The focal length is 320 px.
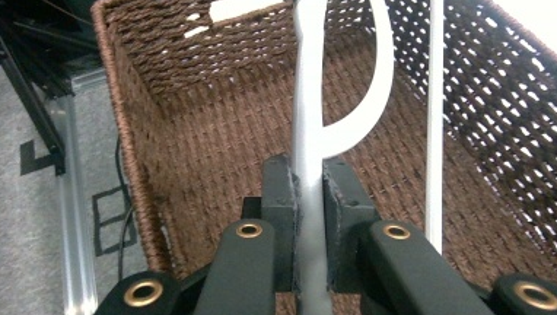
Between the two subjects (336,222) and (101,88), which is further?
(101,88)

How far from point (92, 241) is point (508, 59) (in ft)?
3.552

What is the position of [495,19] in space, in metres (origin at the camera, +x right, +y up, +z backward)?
(0.151, 0.096, -0.222)

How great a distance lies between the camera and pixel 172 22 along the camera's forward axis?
0.267 m

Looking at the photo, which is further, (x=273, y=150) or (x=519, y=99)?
(x=273, y=150)

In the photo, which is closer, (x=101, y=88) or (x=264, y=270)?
(x=264, y=270)

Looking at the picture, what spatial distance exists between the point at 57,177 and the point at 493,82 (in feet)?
4.013

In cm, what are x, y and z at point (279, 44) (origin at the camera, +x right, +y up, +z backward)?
(0.1, 12.0, -33.7)

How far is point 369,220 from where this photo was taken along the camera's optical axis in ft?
0.260

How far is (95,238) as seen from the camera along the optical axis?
958 mm

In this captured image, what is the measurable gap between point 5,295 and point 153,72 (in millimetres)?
1015

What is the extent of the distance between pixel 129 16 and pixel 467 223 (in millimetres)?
324

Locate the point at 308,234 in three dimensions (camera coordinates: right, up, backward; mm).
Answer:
(9, -22, -91)

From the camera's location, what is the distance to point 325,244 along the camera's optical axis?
0.090 m

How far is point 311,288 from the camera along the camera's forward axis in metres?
0.086

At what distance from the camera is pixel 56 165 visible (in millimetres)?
1065

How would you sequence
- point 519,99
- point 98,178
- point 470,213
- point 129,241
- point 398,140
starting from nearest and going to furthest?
1. point 519,99
2. point 470,213
3. point 398,140
4. point 129,241
5. point 98,178

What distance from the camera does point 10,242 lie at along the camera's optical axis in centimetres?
95.8

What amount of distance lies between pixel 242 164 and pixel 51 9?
115.9cm

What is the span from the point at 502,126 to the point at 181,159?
0.274m

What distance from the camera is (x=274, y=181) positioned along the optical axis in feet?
0.307

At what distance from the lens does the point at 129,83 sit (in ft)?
0.760

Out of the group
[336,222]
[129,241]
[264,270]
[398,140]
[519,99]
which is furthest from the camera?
[129,241]
